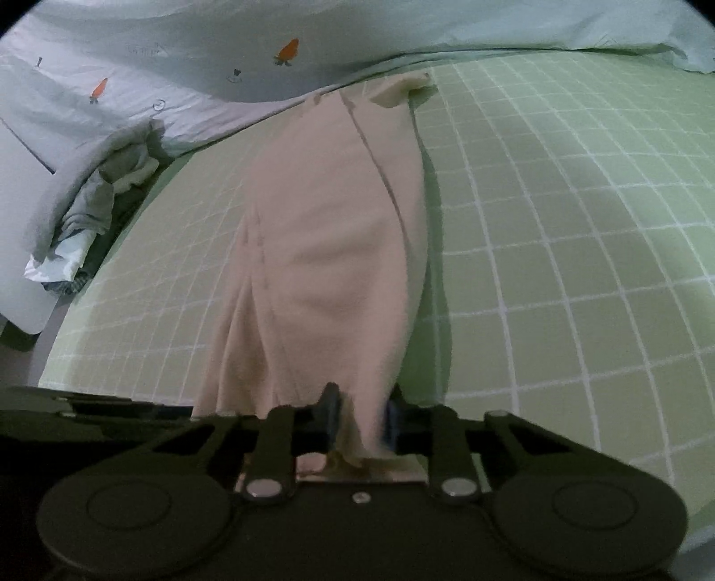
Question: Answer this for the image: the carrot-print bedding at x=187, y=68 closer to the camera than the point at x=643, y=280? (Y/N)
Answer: N.

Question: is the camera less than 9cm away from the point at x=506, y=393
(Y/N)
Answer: N.

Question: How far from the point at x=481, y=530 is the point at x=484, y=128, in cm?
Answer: 32.6cm.

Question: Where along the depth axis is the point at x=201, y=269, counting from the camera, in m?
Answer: 0.300m.

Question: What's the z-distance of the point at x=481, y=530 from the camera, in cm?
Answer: 4.3cm.

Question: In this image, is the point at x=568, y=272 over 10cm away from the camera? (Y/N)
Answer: Y.

